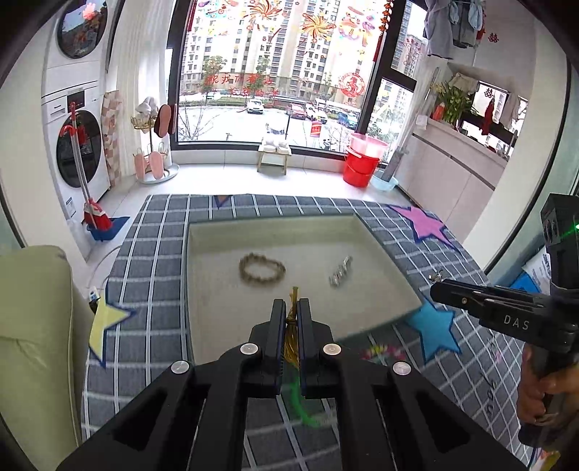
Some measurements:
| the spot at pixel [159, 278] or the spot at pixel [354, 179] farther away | the spot at pixel [354, 179] |
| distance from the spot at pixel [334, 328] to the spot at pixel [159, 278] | 9 inches |
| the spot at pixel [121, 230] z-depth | 40 inches |
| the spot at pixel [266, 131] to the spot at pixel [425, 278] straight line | 74 inches |
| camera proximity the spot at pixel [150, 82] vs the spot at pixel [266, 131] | the spot at pixel [150, 82] |
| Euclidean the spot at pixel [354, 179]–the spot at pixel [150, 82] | 77 inches |
